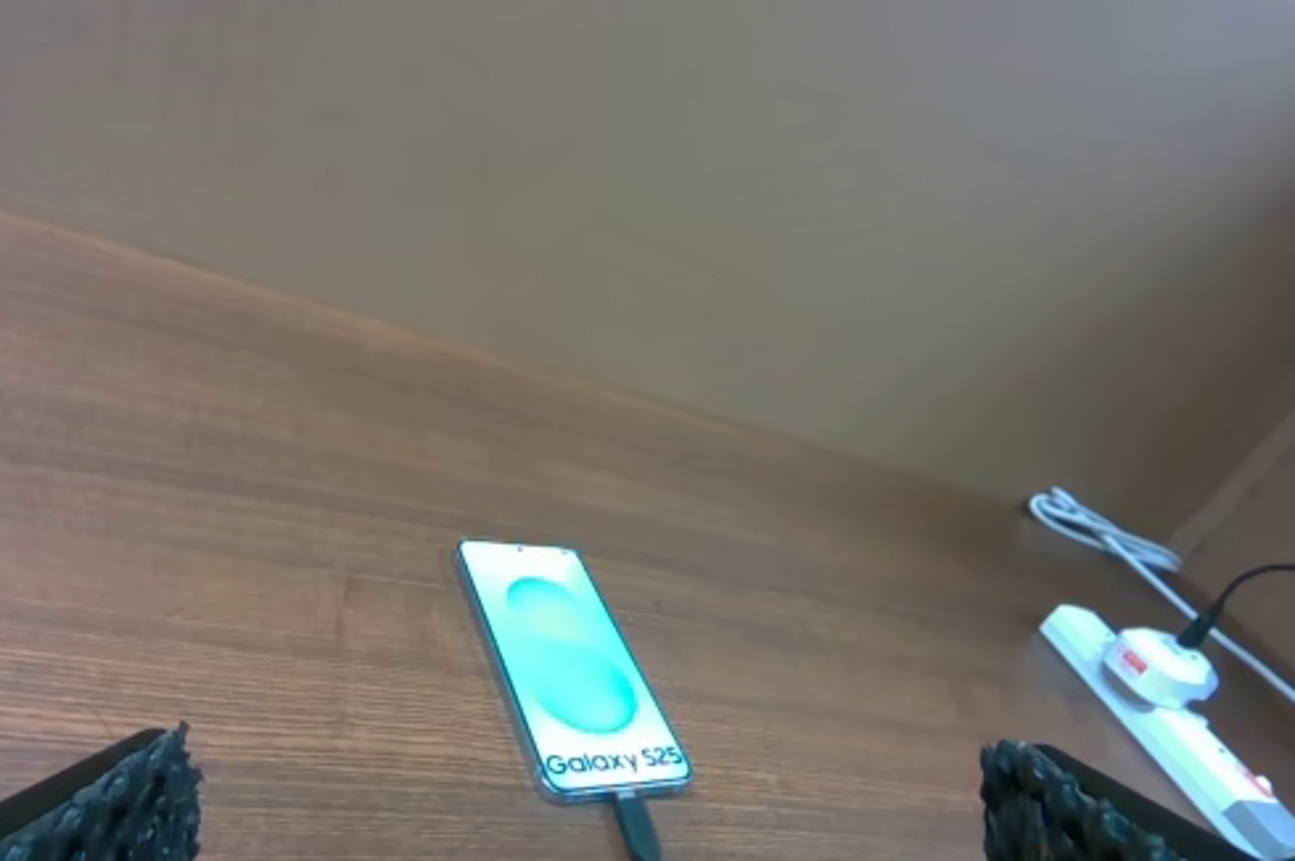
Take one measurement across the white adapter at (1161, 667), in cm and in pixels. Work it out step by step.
Real size ≈ 4.4 cm
Opposite edges: (1145, 698), (1176, 642)
Apparent size = √((1176 - 1145)² + (698 - 642)²) = 64 px
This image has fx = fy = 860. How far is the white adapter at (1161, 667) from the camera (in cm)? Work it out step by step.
Distance = focal length × real size / apparent size = 860 × 4.4 / 64 = 59.1 cm
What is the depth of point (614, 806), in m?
0.329
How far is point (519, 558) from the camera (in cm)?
42.3
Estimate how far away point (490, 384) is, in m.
0.589
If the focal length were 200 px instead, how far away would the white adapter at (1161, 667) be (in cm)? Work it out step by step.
Distance = focal length × real size / apparent size = 200 × 4.4 / 64 = 13.8 cm
